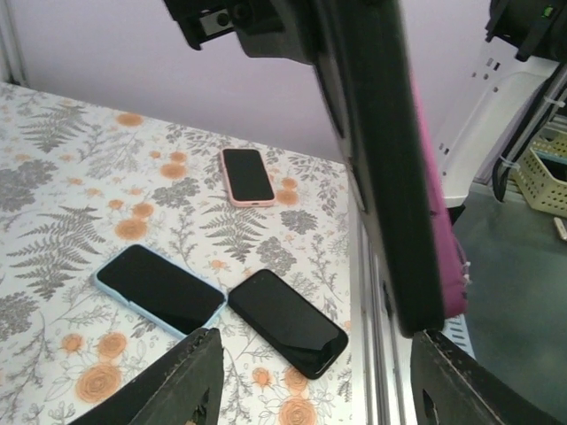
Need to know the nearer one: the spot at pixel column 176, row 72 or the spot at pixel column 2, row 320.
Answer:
The nearer one is the spot at pixel column 2, row 320.
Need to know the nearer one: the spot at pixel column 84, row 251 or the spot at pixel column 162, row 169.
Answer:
The nearer one is the spot at pixel column 84, row 251.
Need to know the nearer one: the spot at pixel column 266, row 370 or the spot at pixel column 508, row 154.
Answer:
The nearer one is the spot at pixel column 266, row 370.
